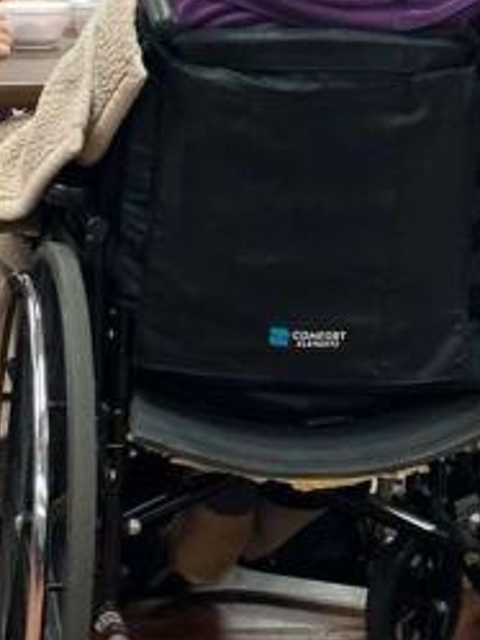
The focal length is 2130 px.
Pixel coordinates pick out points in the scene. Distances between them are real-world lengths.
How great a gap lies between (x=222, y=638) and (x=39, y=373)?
0.78 meters

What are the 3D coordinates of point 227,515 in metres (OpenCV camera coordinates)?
(-0.01, 0.22, 2.42)

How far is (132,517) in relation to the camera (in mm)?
2200

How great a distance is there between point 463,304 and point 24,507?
1.57 ft

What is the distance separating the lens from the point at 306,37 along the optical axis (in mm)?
1994

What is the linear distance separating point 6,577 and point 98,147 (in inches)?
19.0

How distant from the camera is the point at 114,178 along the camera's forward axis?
2.10 meters

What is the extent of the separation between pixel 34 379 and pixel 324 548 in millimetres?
813

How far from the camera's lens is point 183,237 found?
6.75 ft

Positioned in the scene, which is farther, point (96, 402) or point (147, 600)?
point (147, 600)

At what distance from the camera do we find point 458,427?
2.12m

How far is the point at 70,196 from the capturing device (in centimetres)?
210

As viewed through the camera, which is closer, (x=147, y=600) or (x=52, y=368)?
(x=52, y=368)

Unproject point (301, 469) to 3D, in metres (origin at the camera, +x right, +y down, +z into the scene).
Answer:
(0.06, 0.14, 2.05)

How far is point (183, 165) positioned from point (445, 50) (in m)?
0.28

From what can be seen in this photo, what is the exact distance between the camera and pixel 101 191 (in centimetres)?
212

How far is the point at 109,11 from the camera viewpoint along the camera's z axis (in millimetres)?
2025

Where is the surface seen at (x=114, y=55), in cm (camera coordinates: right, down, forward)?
(-12, -25, 200)

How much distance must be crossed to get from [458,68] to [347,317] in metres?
0.26

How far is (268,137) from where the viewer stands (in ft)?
6.59
